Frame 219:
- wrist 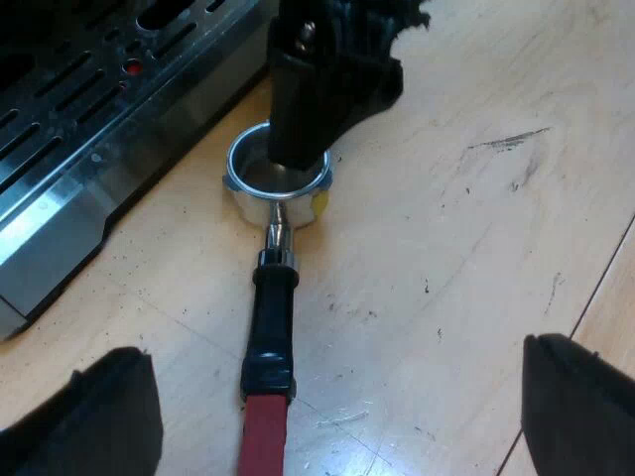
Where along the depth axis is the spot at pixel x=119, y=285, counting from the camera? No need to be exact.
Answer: approx. 0.34 m
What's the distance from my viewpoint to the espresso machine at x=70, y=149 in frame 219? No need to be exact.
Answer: approx. 0.31 m
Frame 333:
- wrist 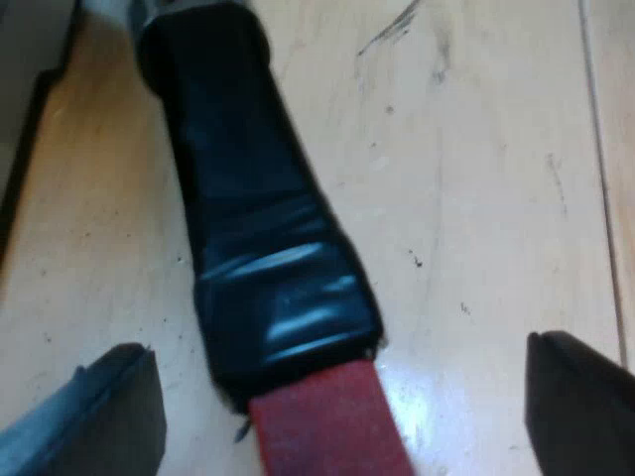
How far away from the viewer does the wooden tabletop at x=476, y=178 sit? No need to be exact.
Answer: approx. 0.27 m
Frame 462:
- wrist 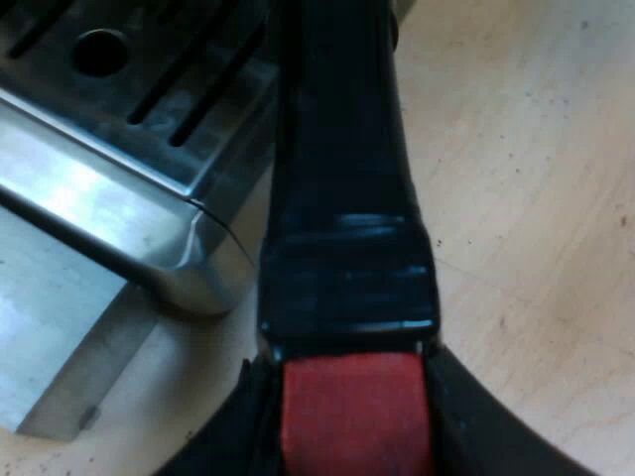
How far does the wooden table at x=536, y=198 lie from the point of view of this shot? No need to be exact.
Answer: approx. 0.26 m
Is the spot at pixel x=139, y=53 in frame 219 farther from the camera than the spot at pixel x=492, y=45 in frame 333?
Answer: yes
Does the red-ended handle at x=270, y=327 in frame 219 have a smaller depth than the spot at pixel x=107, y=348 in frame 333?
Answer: no
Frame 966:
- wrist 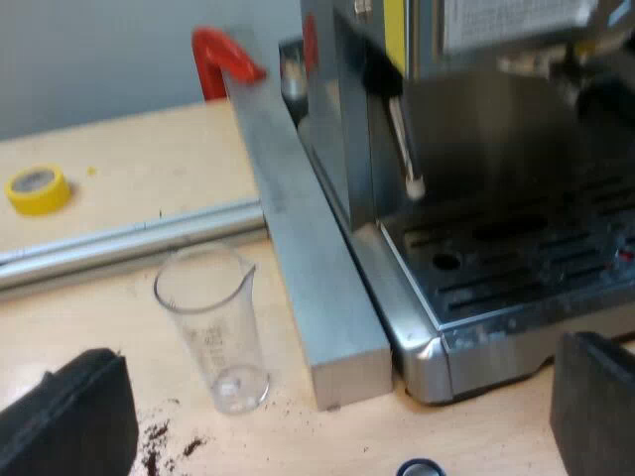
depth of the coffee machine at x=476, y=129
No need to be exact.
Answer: approx. 0.41 m
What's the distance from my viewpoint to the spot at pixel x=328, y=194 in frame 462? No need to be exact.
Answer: approx. 0.10 m
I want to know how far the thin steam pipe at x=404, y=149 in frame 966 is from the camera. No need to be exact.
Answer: approx. 0.40 m
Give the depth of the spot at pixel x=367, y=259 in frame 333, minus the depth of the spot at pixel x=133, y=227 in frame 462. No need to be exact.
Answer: 0.07 m
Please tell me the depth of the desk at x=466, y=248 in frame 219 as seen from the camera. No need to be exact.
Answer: approx. 0.37 m
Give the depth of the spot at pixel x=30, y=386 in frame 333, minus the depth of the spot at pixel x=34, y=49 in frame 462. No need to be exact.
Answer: 0.03 m
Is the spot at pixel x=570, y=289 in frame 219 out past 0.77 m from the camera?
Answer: no
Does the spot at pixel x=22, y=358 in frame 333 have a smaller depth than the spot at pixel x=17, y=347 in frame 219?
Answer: yes
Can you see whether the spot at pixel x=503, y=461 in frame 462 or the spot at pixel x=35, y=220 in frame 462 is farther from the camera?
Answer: the spot at pixel x=35, y=220 in frame 462
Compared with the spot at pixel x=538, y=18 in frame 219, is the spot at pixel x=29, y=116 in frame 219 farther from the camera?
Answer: no
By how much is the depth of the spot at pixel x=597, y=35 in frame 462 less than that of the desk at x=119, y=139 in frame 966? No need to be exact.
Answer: 0.37 m
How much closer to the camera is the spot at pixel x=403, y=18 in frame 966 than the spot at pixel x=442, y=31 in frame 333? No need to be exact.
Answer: 0.05 m
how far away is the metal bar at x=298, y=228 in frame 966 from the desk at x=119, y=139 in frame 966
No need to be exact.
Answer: approx. 0.32 m
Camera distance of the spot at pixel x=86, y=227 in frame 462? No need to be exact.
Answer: approx. 0.18 m
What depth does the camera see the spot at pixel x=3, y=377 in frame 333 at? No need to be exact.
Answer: approx. 0.23 m
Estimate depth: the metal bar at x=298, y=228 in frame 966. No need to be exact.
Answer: approx. 0.45 m
